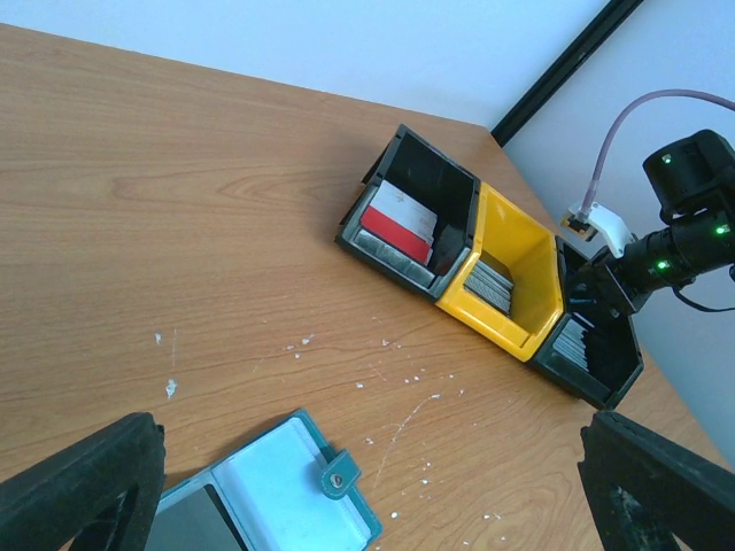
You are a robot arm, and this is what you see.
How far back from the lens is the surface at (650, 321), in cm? Approx. 71.9cm.
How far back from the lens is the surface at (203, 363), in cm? Approx. 32.4cm.
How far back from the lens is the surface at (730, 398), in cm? Approx. 64.6cm.
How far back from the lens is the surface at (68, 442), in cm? Approx. 25.5cm.
